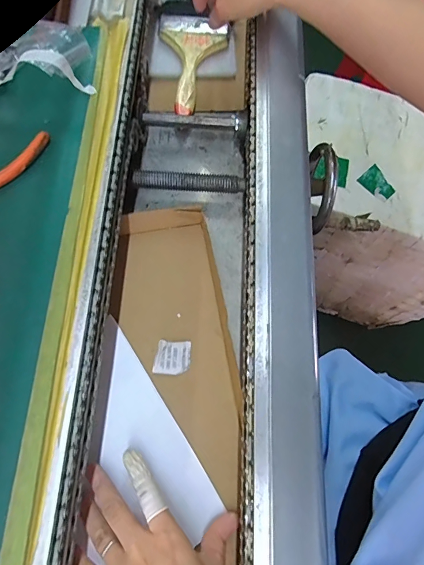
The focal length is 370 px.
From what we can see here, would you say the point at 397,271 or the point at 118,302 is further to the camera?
the point at 397,271

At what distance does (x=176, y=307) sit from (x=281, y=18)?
32.2 centimetres

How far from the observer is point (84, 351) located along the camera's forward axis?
0.921 feet

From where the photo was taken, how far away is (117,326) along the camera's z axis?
1.271 feet

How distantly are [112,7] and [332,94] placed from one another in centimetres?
45.7

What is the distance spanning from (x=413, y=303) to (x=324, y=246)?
0.277 m

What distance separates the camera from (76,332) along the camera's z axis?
28.0 centimetres

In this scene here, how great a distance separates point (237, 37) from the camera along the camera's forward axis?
529 millimetres

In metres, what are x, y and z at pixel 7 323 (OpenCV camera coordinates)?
(-0.156, 0.031, 0.283)

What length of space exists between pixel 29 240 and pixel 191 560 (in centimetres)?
28.4

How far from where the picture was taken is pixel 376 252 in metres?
0.688

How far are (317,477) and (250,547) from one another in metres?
0.064

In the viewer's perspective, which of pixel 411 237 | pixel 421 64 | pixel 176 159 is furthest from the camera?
pixel 411 237

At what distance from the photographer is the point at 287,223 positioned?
31.0 centimetres

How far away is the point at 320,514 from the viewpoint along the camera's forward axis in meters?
0.244

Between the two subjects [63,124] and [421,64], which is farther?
[63,124]

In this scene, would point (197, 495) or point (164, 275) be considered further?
point (164, 275)

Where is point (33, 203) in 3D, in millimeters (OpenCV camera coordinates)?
(-155, -68, 321)

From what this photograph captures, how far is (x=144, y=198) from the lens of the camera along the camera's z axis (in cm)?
44.3

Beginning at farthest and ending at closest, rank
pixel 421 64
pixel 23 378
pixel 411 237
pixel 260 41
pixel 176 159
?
pixel 411 237 > pixel 176 159 > pixel 260 41 > pixel 421 64 > pixel 23 378

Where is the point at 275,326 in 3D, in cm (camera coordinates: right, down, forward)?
(4.9, 3.4, 28.3)

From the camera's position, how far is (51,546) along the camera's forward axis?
23.9 cm
